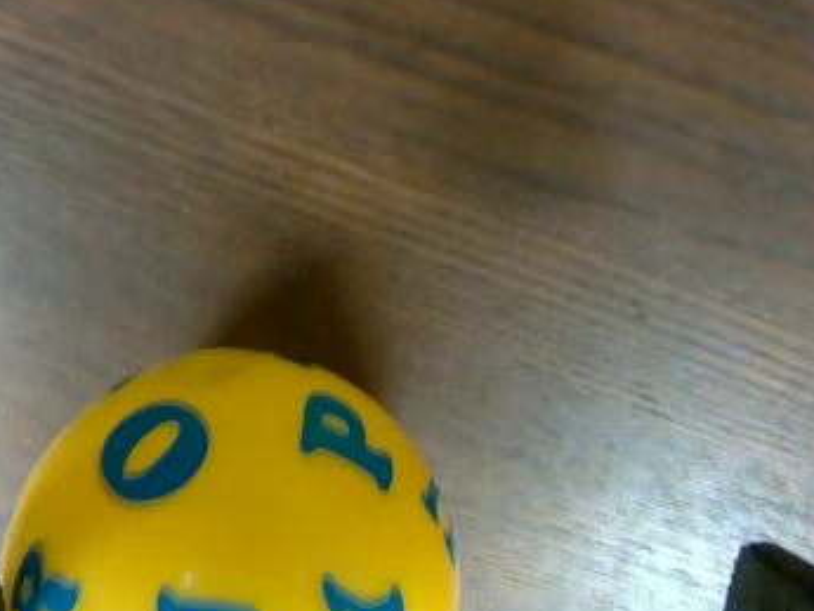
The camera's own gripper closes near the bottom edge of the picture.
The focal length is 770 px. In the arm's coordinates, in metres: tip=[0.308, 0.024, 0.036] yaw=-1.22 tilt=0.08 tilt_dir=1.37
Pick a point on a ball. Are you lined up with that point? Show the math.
Ball: pixel (230, 553)
Spot straight below the gripper: (364, 588)
Offset right in the picture ≈ -0.014 m
Offset up in the picture ≈ 0.011 m
Picture right, in the arm's axes = (cos(yaw), sin(yaw)) = (cos(-1.22), sin(-1.22)) = (0.344, -0.939)
Picture up, in the arm's axes = (-sin(yaw), cos(yaw)) = (0.939, 0.344)
Move = offset right × picture right + offset up × picture up = -0.014 × (0.344, -0.939) + 0.011 × (0.939, 0.344) = (0.006, 0.017) m
New position = tip + move = (0.308, 0.024) + (0.006, 0.017) = (0.314, 0.041) m
Distance to move = √(0.006² + 0.017²) = 0.018 m
Lined up (within 0.02 m)? 0.018 < 0.02, so yes
